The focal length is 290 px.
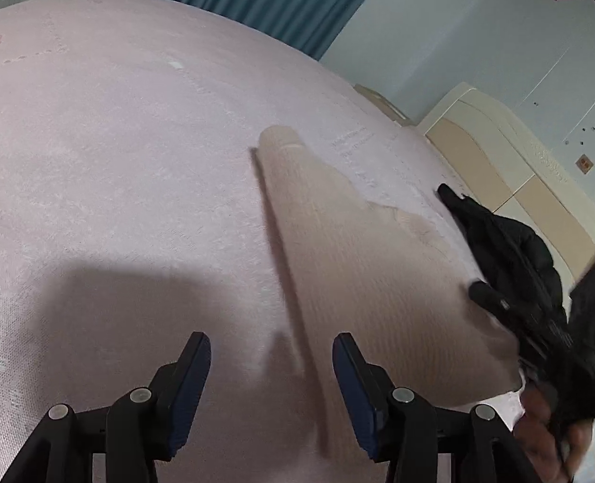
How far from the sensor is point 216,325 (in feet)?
0.545

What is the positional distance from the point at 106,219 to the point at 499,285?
0.745 meters

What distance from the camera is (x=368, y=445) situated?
2.58 inches

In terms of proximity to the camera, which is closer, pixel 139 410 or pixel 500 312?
pixel 139 410

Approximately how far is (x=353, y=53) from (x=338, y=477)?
7.935ft

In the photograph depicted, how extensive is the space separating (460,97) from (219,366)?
2.115 meters

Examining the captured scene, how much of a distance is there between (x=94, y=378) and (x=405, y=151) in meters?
1.042

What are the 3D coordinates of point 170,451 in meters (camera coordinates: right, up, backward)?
(-0.031, -0.053, -0.055)

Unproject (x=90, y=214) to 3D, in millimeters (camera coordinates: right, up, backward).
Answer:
(-135, 21, -158)

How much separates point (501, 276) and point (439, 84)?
6.254 ft

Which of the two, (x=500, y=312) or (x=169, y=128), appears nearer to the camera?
(x=500, y=312)

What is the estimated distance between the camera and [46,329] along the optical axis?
0.335 feet

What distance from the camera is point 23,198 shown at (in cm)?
13.2

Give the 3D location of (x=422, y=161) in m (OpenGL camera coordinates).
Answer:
(0.496, 0.319, -1.054)

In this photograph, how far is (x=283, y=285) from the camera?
0.218 meters

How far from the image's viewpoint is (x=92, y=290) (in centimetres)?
13.2

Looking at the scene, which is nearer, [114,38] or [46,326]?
[46,326]

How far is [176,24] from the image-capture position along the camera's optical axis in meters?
0.610

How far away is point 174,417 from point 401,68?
8.614 feet

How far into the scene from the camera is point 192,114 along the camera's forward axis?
0.313 metres

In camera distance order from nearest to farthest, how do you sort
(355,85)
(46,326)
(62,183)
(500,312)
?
(46,326) < (62,183) < (500,312) < (355,85)

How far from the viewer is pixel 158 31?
500 mm

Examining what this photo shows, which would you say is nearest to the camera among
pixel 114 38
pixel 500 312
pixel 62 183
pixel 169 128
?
pixel 62 183
